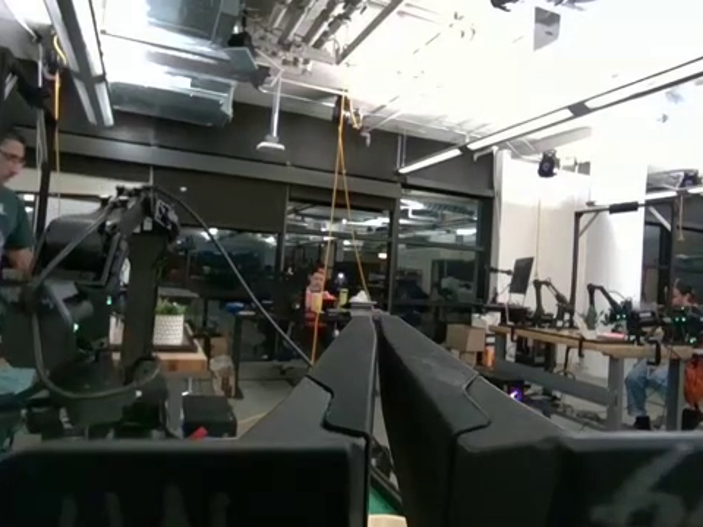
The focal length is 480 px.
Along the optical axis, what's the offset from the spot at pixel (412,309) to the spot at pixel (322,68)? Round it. -125 cm
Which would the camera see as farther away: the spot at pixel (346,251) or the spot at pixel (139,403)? The spot at pixel (346,251)
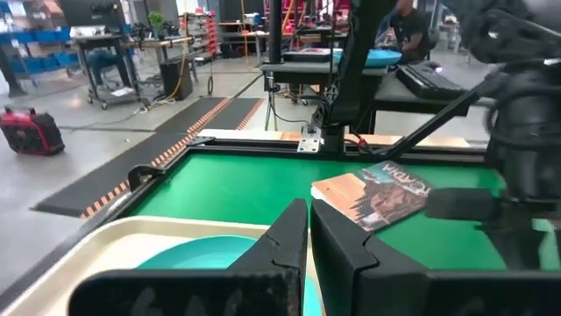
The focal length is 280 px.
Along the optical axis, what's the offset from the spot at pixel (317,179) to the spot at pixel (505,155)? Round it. -36 cm
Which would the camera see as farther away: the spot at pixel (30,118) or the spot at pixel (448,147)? The spot at pixel (30,118)
